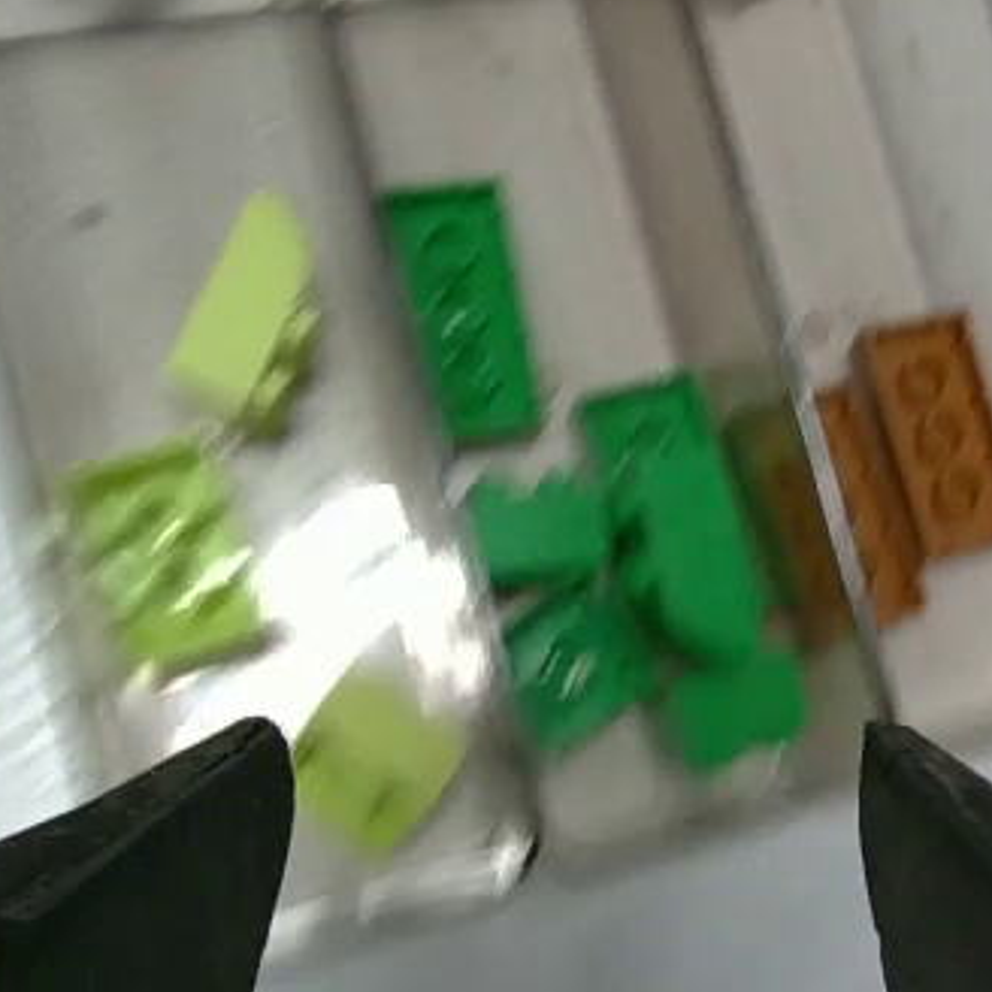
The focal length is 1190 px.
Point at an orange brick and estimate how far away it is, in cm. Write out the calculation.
Position in the image: (920, 364)
Endpoints: (909, 323), (975, 550)
Apparent span = sqrt((975 - 909)^2 + (550 - 323)^2) = 236 px
Actual span: about 6.3 cm
Depth = focal length * actual span / apparent span = 1190 * 6.3 / 236 = 31.8 cm
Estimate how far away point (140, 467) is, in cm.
25.7
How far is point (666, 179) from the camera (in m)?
0.295
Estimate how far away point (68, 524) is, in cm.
25.3
